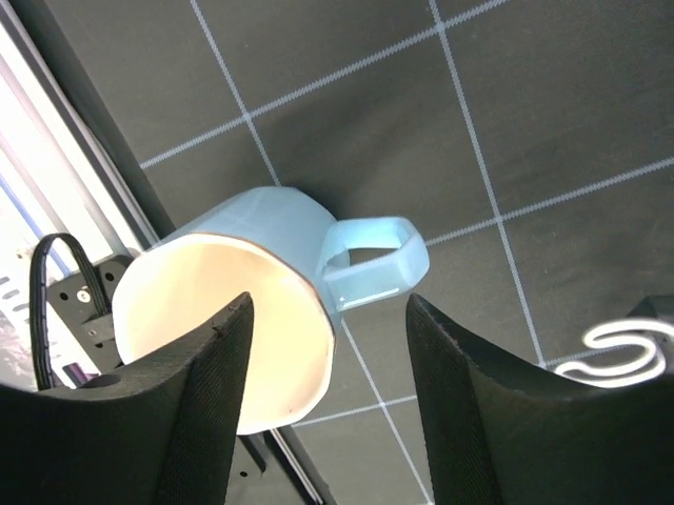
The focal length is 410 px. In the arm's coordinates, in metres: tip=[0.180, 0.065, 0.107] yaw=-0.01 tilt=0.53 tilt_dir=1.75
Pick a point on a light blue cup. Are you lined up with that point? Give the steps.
Light blue cup: at (279, 230)
Spot straight below the gripper: (328, 305)
Gap right in the picture ~ -0.019 m
Gap up in the picture ~ 0.025 m
Picture right, in the arm's axes = (cos(yaw), sin(yaw)) = (cos(-0.01), sin(-0.01)) = (1.000, -0.010)
Picture up, in the arm's axes = (-sin(yaw), cos(yaw)) = (0.010, 1.000)
Move = gap right * picture right + gap up * picture up = -0.019 * (1.000, -0.010) + 0.025 * (0.010, 1.000) = (-0.019, 0.025) m
New position = tip + move = (0.180, 0.065) + (-0.019, 0.025) = (0.161, 0.090) m
Length of the move = sqrt((-0.019)**2 + 0.025**2) = 0.031 m
Lined up (within 0.02 m)? 0.031 >= 0.02, so no
